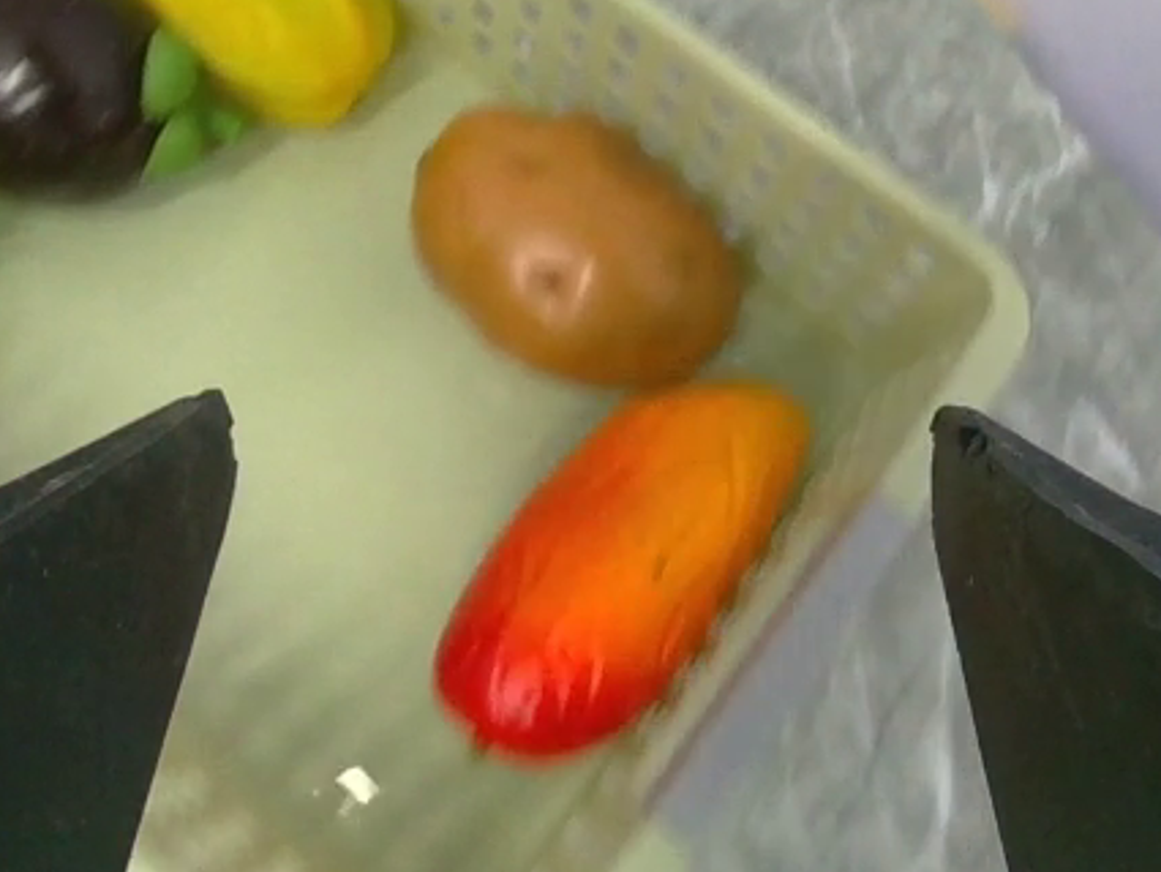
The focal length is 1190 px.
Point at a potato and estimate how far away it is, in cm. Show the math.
Location: (573, 246)
Endpoints: (440, 137), (705, 360)
Size in the image = sqrt((705 - 440)**2 + (360 - 137)**2) = 346 px
Actual size ~ 8.8 cm
Distance from the camera = focal length * actual size / size in the image = 1190 * 8.8 / 346 = 30.3 cm
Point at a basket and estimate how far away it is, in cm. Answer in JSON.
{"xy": [641, 42], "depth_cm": 29.3}
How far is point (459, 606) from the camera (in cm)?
27.8
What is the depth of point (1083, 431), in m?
0.347
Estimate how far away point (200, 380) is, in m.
0.320
